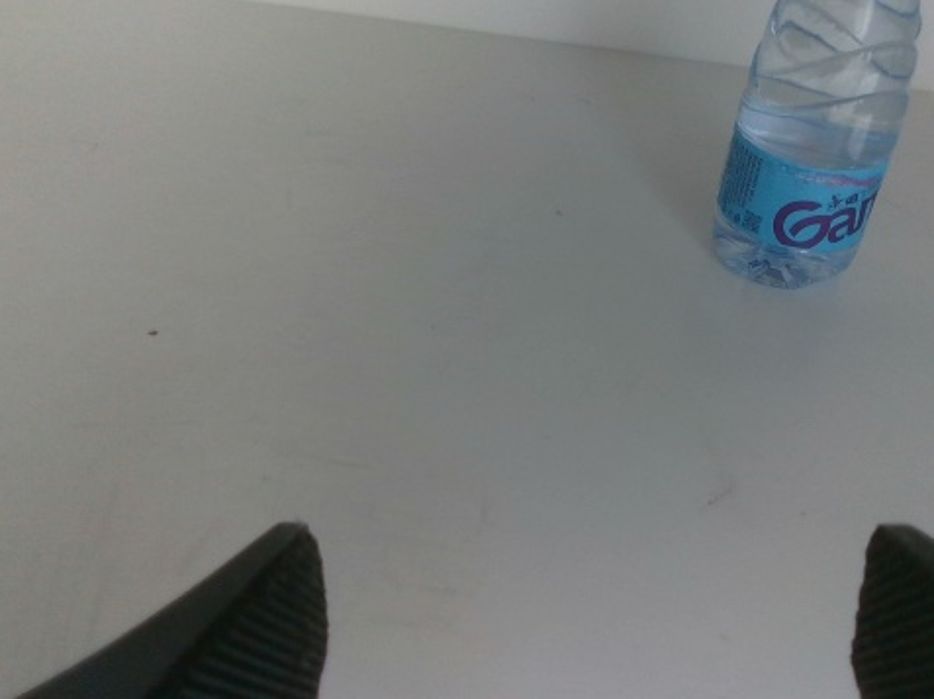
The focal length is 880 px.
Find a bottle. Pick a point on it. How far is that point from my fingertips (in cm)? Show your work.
Where the fingertips would meet: pixel (598, 581), depth: about 11.9 cm
Bottle: pixel (821, 110), depth: about 34.9 cm
Ahead = object depth - fingertip depth = 34.9 - 11.9 = 23.0 cm
Right of the fingertips: about 10.0 cm
Down from the fingertips: about -12.4 cm
Straight-line distance = sqrt(ahead^2 + right^2 + down^2) = sqrt(23.0^2 + 10.0^2 + (-12.4)^2) = 28.0 cm
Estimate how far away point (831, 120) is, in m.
0.35
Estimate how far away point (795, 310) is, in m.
0.39
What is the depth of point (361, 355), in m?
0.34
